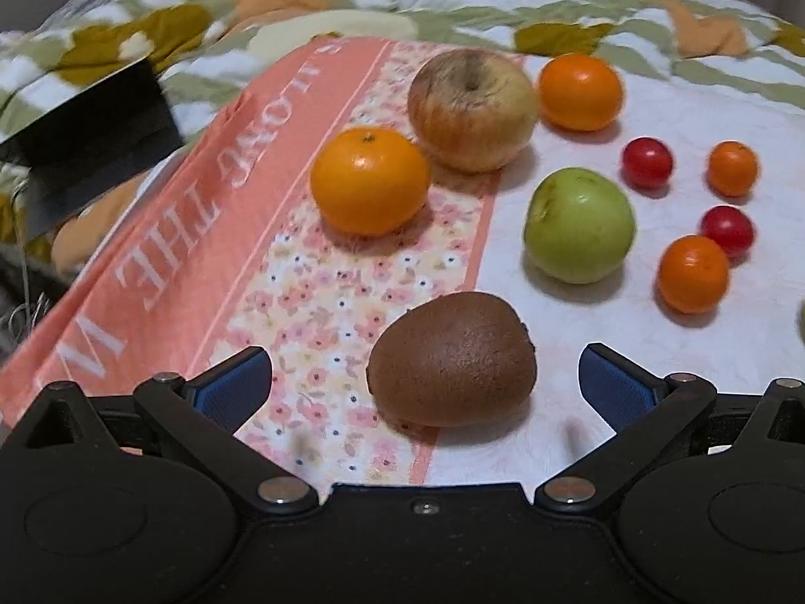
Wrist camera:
Query: Suppose the wrinkled yellow-red apple is centered in the frame; which way should the camera turn to center the dark tablet instead, left or right?
(1) right
(2) left
Result: (2) left
Query: Suppose a life-size photo of the brown kiwi is scaled to the real-world size of the dark tablet. Does it get enlarged?
(1) no
(2) yes
Result: (2) yes
Query: Which would take more wrapping paper to cover completely, the brown kiwi or the dark tablet?
(1) the dark tablet
(2) the brown kiwi
Result: (1) the dark tablet
Query: In a horizontally flipped print of this photo, which half, right or left, should you tell a friend to check for the part of the pink flowered cloth at (181, 235)?
(1) right
(2) left
Result: (1) right
Query: If the image were rotated 90 degrees counterclockwise, would the wrinkled yellow-red apple be below or above the dark tablet?
(1) below
(2) above
Result: (2) above
Query: If this image loads line by line from the top down, which of the wrinkled yellow-red apple or the brown kiwi appears on screen first?
(1) the brown kiwi
(2) the wrinkled yellow-red apple
Result: (2) the wrinkled yellow-red apple
